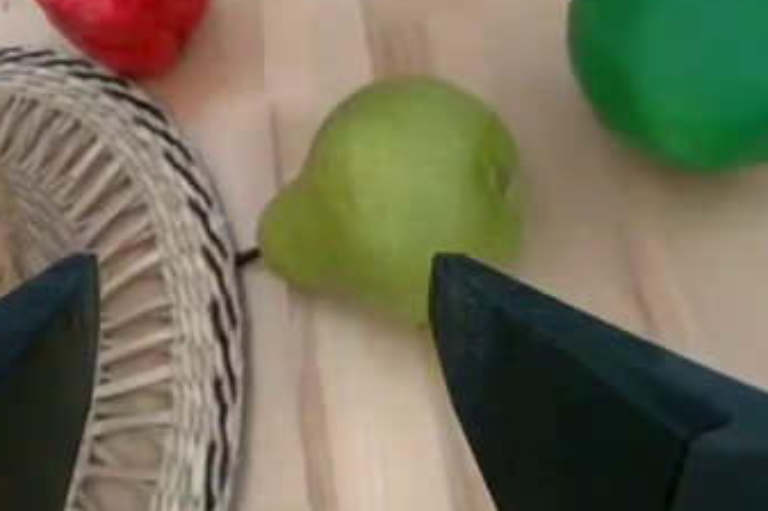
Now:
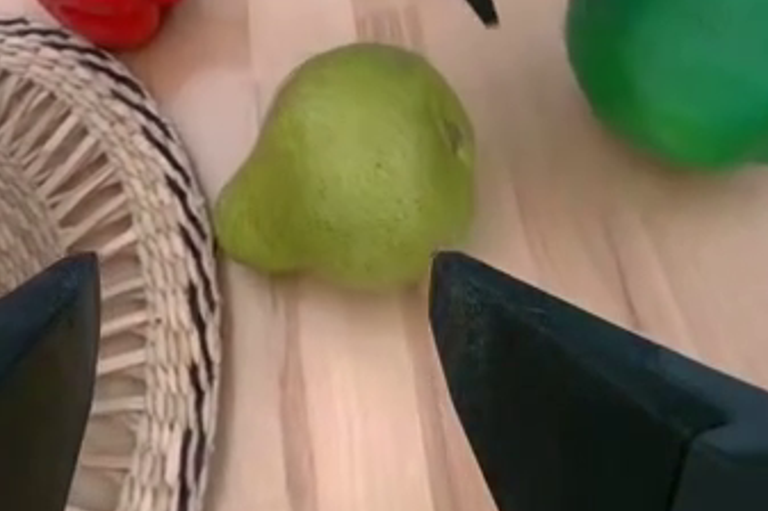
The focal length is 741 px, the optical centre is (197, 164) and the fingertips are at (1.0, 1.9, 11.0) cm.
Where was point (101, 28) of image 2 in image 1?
[120, 57]
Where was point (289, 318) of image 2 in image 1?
[306, 330]
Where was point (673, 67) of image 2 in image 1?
[676, 72]
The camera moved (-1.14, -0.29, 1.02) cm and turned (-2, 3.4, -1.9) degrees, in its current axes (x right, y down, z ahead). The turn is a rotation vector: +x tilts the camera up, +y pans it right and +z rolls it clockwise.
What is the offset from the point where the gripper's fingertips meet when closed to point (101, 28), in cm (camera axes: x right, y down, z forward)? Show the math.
Same point in image 1: (120, 57)
Lens distortion: small
Corrected for the turn = (120, 57) rotated by (2, -3.4, 1.9) degrees = (79, 26)
Disparity in x = 79 - 101 = -22 px
Pixels from centre = 79 - 197 = -118 px
Depth = (focal length * move right - pixels from centre * move ahead) / disparity = (741 * (-1.14) - (-118) * 1.02) / (-22) = (-844.74 - (-120.36)) / (-22) = -724.38 / (-22) = 32.9 cm
Right of the camera = (x - centre x) * depth / focal length = (101 - 197) * 32.9 / 741 = -4.3 cm
Down from the camera = (y - centre y) * depth / focal length = (28 - 164) * 32.9 / 741 = -6.0 cm
From the fingertips = (right, down, depth) - fingertips = (-4.3, -6.0, 32.9) - (1.0, 1.9, 11.0) = (-5.3, -7.9, 21.9) cm
Between the fingers? no
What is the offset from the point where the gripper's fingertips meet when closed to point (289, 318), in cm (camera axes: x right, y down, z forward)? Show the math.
Same point in image 1: (306, 330)
Lens distortion: small
Corrected for the turn = (306, 330) rotated by (2, -3.4, 1.9) degrees = (256, 305)
Disparity in x = 256 - 289 = -33 px
Pixels from centre = 256 - 197 = 59 px
Depth = (focal length * move right - pixels from centre * move ahead) / disparity = (741 * (-1.14) - 59 * 1.02) / (-33) = (-844.74 - 60.18) / (-33) = -904.92 / (-33) = 27.4 cm
Right of the camera = (x - centre x) * depth / focal length = (289 - 197) * 27.4 / 741 = 3.4 cm
Down from the camera = (y - centre y) * depth / focal length = (318 - 164) * 27.4 / 741 = 5.7 cm
From the fingertips = (right, down, depth) - fingertips = (3.4, 5.7, 27.4) - (1.0, 1.9, 11.0) = (2.4, 3.8, 16.4) cm
Between the fingers? no
